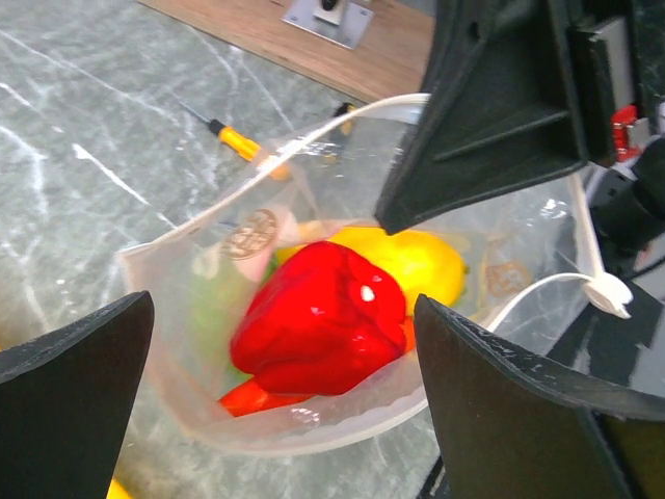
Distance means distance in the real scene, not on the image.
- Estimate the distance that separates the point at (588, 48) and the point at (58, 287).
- Roughly 14.7 inches.
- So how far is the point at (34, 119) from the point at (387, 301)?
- 15.8 inches
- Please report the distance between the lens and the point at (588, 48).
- 5.7 inches, roughly.
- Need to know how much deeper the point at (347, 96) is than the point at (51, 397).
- By about 18.2 inches.
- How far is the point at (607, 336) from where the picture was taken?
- 18.0 inches or so.
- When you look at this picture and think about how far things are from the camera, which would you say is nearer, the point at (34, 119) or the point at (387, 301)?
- The point at (387, 301) sits closer.
